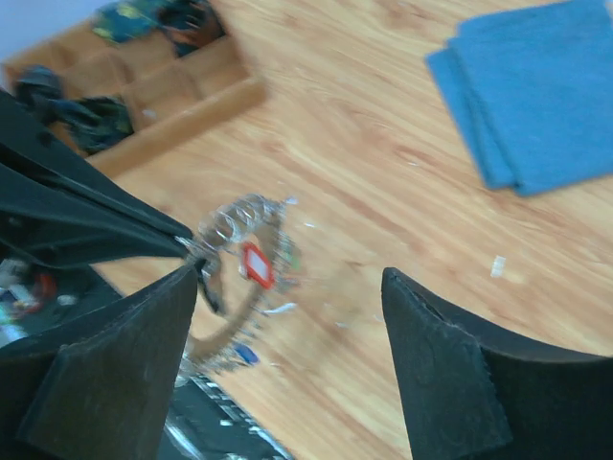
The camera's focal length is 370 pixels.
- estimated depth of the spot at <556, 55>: 0.467m
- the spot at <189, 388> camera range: 0.422m
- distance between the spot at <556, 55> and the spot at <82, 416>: 0.594m
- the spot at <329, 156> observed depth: 0.491m
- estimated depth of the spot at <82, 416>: 0.072m
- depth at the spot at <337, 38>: 0.554m
